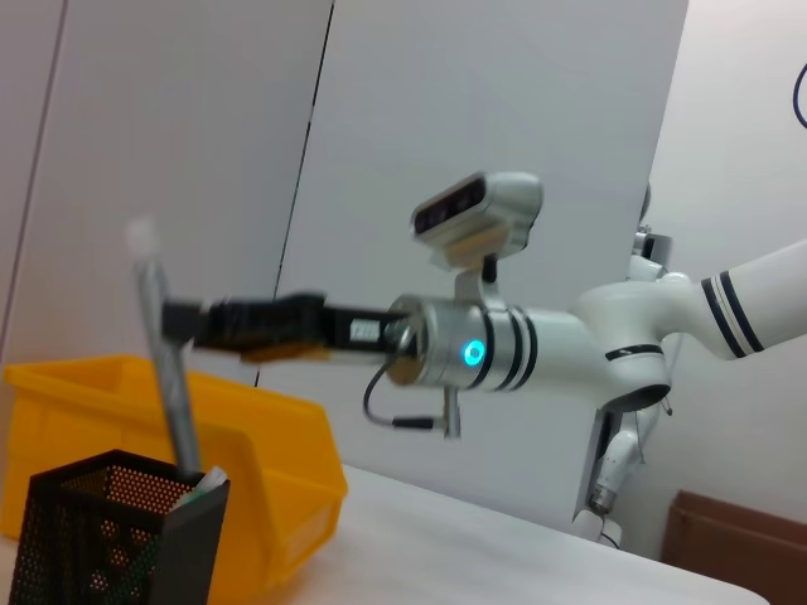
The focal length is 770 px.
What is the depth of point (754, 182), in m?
2.578
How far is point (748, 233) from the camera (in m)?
2.594
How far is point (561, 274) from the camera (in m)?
0.849
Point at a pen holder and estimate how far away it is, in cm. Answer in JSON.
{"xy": [105, 538], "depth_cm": 35.0}
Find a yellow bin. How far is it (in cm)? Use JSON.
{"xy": [82, 409], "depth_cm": 50.2}
